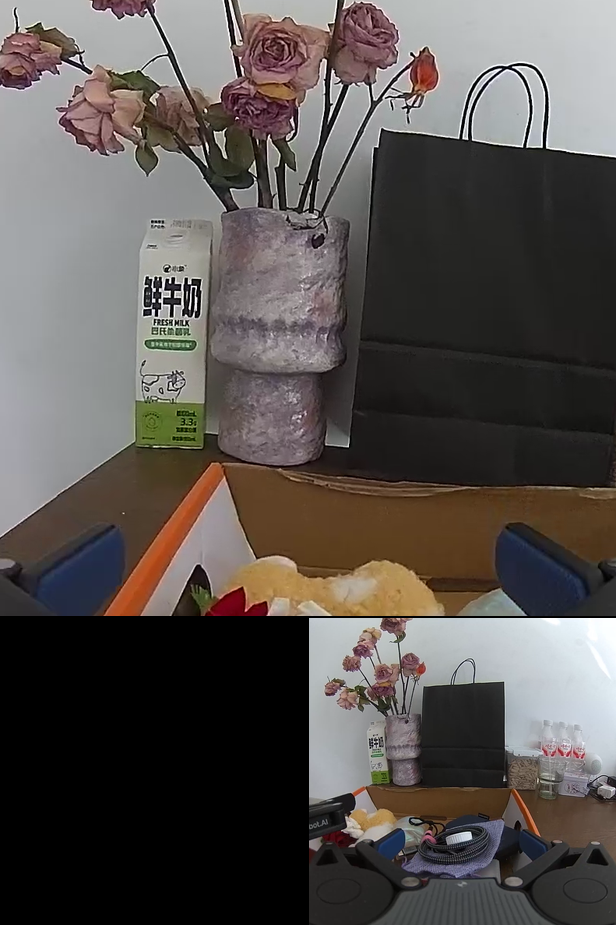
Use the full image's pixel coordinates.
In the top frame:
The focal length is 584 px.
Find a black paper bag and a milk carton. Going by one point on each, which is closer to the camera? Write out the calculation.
Black paper bag: pixel (496, 308), depth ≈ 50.7 cm
Milk carton: pixel (173, 332), depth ≈ 56.3 cm
Compare the depths: 50.7 < 56.3
Closer: black paper bag
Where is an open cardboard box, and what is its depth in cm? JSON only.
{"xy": [434, 527], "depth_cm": 33.9}
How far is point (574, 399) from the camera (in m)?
0.502
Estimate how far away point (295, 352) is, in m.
0.526
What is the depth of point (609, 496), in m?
0.329
